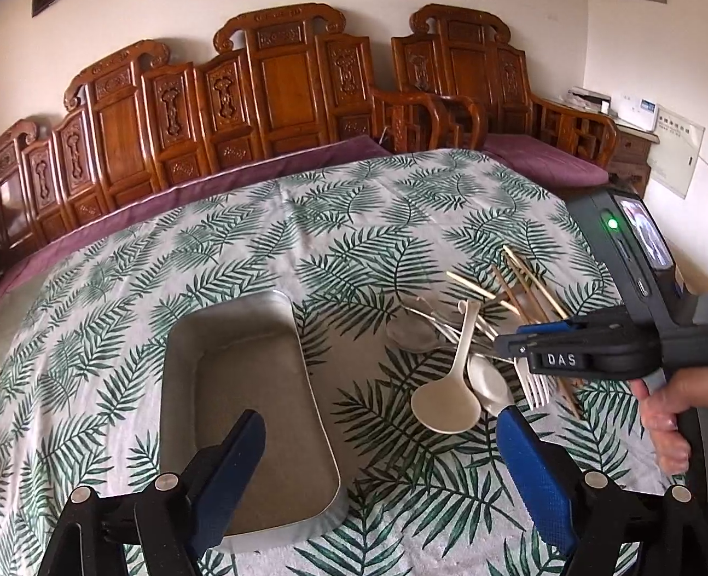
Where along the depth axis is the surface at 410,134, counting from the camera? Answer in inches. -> 38.7 inches
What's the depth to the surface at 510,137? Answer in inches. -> 50.1 inches
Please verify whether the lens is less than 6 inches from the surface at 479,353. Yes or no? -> No
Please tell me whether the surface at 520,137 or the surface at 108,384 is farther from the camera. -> The surface at 520,137
